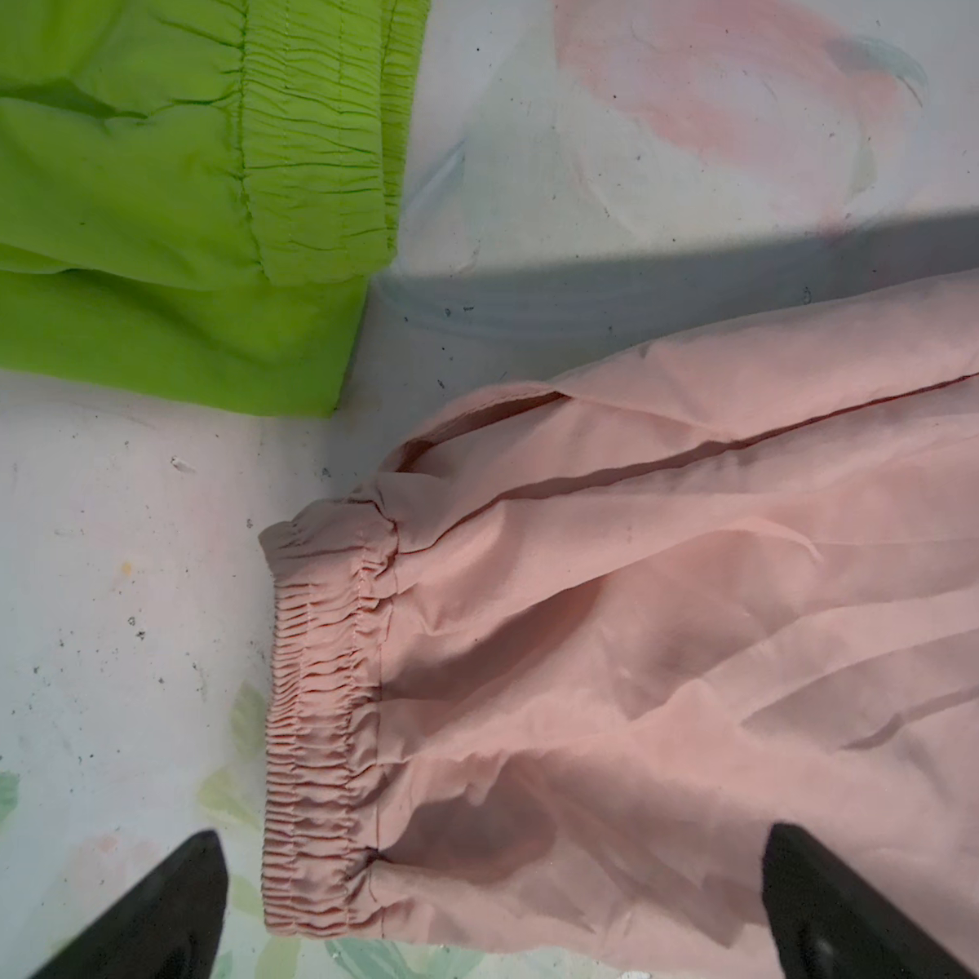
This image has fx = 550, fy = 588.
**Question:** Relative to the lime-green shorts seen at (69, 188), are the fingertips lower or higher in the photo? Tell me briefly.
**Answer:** In the photo, the fingertips appear lower than the lime-green shorts seen at (69, 188).

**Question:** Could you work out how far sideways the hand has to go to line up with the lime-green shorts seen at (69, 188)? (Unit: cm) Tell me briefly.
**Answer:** Probably 13.4 centimeters to the left.

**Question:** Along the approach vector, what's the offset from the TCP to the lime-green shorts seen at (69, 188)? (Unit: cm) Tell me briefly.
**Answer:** 14.4 centimeters along the approach axis.

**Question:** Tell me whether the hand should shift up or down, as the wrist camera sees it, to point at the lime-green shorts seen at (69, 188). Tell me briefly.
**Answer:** In the picture, up.

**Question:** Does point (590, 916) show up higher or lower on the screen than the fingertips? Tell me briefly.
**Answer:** Point (590, 916) is lower in the photo.

